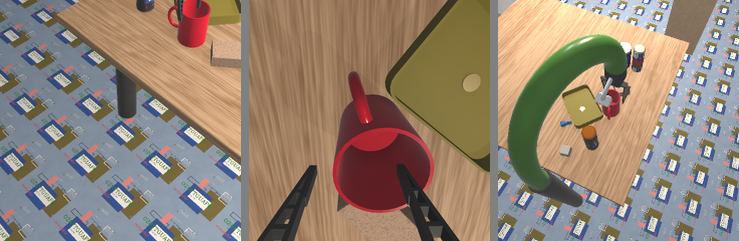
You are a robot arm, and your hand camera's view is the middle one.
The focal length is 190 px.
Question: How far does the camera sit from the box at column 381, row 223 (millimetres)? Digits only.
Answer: 257

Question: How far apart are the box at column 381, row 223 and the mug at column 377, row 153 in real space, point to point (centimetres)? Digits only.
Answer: 9.8

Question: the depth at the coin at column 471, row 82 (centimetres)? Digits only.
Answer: 22.8

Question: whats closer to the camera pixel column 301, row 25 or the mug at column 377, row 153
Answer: pixel column 301, row 25

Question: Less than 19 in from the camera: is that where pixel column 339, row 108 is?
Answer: yes

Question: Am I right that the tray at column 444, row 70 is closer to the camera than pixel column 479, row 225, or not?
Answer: yes

